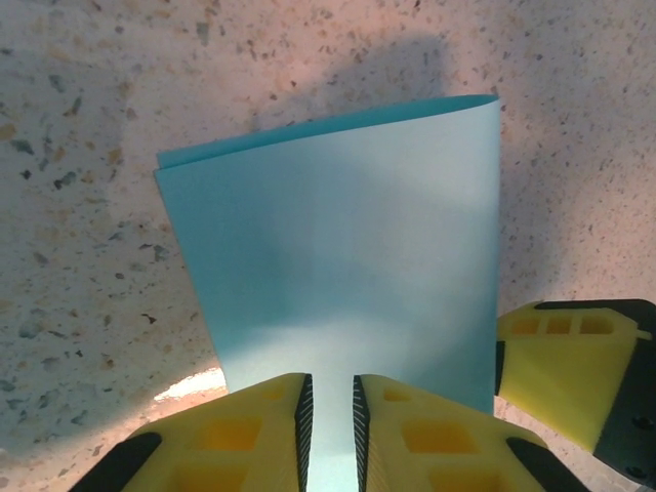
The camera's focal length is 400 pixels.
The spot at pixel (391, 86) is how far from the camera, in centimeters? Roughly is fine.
11 cm.
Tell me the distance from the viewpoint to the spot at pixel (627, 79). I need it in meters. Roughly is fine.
0.19 m.
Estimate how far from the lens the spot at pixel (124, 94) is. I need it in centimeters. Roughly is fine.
8 cm.
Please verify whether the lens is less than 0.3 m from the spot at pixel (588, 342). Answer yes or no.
Yes.
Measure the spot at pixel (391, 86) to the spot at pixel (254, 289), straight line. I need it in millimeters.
67 mm.
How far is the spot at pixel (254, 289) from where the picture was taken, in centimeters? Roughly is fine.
10 cm.
